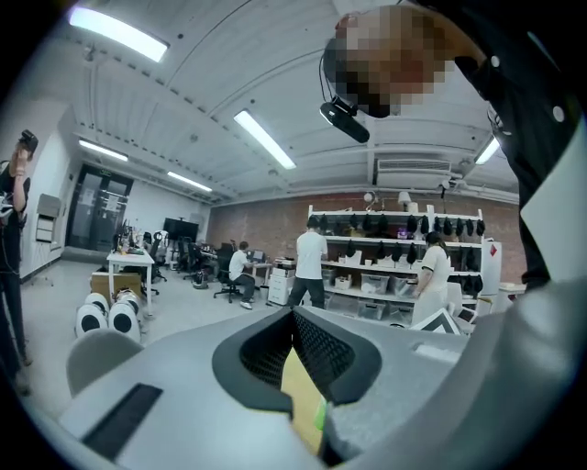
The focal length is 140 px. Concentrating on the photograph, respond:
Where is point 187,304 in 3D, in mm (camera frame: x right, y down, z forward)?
(-1784, 1145, 1907)

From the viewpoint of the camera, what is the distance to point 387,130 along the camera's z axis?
56.30 inches

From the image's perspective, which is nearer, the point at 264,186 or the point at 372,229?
the point at 372,229

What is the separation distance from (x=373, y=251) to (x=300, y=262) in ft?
4.63

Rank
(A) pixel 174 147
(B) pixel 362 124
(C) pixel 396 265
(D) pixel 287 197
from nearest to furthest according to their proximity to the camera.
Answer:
(B) pixel 362 124 < (C) pixel 396 265 < (A) pixel 174 147 < (D) pixel 287 197

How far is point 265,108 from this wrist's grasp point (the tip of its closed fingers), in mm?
2181

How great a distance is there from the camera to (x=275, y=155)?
186.4cm

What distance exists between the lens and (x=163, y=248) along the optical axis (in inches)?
101.55

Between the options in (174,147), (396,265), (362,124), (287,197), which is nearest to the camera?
(362,124)

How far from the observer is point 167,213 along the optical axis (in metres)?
3.53

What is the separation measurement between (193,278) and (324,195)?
359.0 centimetres

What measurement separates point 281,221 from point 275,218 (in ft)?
0.69

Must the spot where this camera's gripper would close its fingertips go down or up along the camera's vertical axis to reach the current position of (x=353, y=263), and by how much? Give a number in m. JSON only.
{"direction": "down", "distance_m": 0.356}

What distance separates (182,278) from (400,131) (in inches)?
213.26

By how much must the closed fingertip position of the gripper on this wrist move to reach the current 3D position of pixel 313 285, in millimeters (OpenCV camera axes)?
(271, 592, 1664)

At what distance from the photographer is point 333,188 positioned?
2.90m

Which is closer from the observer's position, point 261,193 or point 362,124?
point 362,124

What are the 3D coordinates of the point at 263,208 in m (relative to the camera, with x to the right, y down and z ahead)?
(-0.797, -0.798, 3.799)

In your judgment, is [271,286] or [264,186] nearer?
[271,286]

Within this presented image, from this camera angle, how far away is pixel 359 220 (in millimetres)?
2139

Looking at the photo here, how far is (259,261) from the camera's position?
324.9 centimetres

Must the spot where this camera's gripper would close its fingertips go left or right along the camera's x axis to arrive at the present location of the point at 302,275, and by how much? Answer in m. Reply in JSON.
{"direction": "right", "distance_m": 0.127}

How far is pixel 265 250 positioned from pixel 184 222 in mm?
3137

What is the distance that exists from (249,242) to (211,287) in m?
1.56

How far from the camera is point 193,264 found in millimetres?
3049

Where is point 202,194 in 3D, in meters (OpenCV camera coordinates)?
(-3.085, -1.486, 4.179)

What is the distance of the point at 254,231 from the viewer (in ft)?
12.54
